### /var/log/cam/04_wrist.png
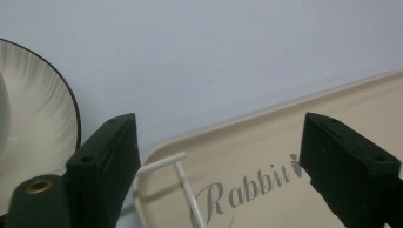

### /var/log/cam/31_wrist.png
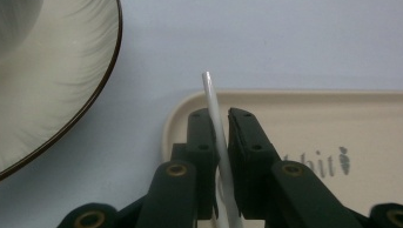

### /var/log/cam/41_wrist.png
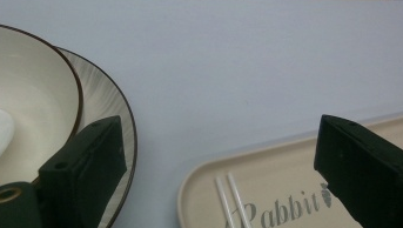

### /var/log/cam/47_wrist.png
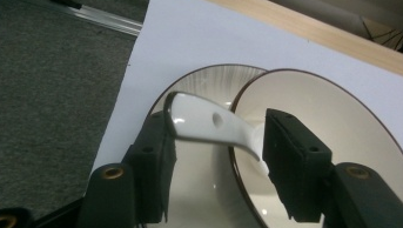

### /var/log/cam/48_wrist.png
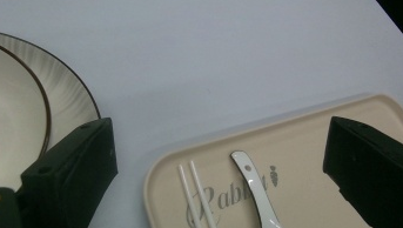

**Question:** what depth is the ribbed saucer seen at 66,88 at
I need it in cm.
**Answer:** 18.6 centimetres

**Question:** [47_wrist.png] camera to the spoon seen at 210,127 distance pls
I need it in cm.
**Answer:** 9.6 centimetres

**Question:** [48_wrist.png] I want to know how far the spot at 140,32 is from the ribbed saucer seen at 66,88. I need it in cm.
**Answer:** 10.9 centimetres

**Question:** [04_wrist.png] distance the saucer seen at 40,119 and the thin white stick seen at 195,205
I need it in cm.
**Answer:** 11.6 centimetres

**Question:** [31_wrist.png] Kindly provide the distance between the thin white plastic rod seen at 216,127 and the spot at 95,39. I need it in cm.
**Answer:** 8.3 centimetres

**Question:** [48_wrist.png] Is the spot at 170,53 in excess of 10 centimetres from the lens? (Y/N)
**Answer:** Y

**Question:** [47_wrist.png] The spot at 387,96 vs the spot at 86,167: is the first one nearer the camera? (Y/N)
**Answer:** Y

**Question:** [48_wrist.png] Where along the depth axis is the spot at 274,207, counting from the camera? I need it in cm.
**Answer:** 22.8 centimetres

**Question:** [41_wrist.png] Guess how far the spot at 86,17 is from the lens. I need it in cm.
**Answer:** 25.9 centimetres

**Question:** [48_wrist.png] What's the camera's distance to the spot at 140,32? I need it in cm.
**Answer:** 26.3 centimetres

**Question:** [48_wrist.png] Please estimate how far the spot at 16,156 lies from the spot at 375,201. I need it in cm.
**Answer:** 19.9 centimetres

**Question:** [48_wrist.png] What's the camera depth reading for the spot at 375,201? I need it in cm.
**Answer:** 7.4 centimetres

